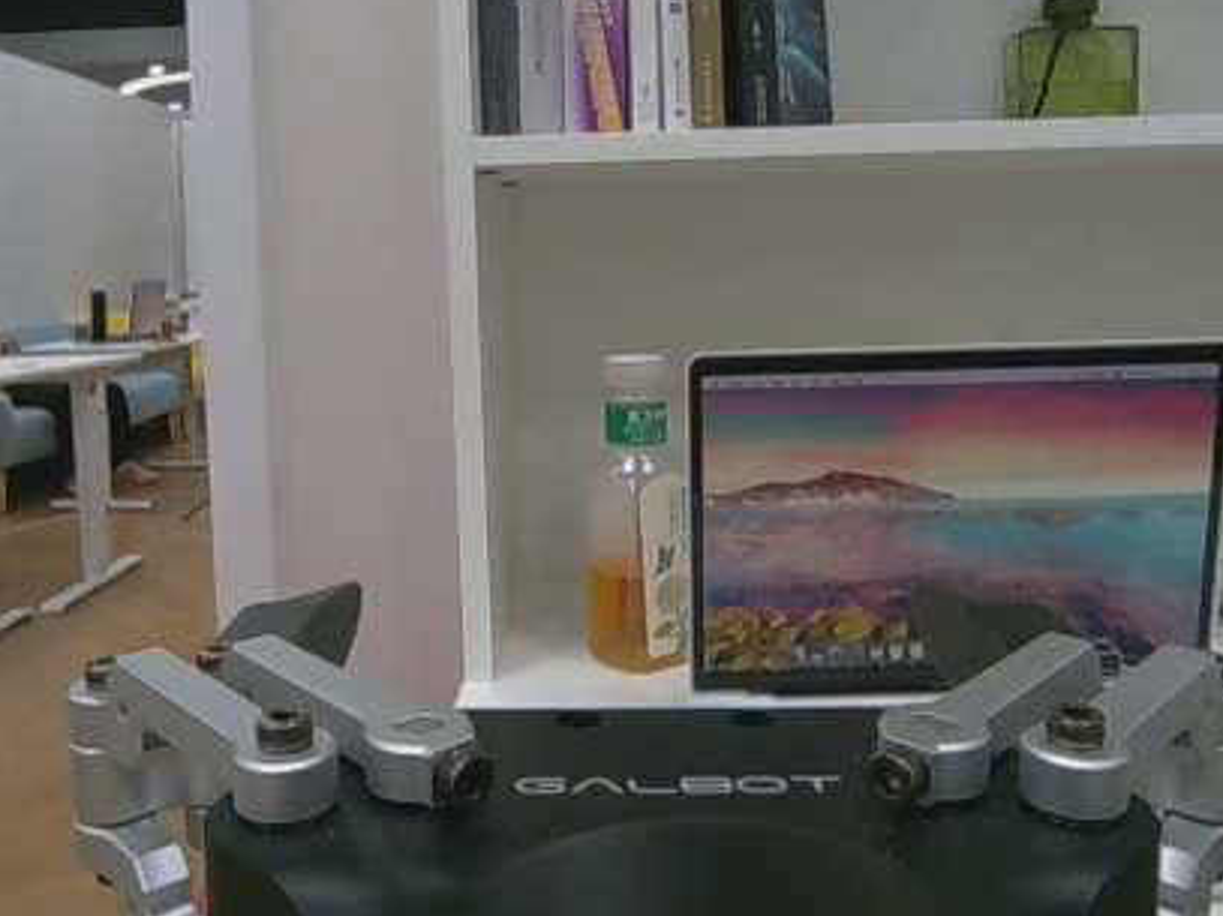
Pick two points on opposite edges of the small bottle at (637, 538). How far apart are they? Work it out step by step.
Physical size ≈ 20.2 cm
Endpoints: (637, 355), (637, 671)
Apparent size = 671 - 355 = 316 px
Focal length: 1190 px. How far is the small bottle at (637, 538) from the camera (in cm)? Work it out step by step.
Depth = focal length × physical size / apparent size = 1190 × 20.2 / 316 = 76.1 cm
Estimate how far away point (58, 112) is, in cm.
584.2
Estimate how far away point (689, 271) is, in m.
0.963
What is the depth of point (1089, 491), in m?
0.655
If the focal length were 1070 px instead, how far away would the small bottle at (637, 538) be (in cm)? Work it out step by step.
Depth = focal length × physical size / apparent size = 1070 × 20.2 / 316 = 68.4 cm
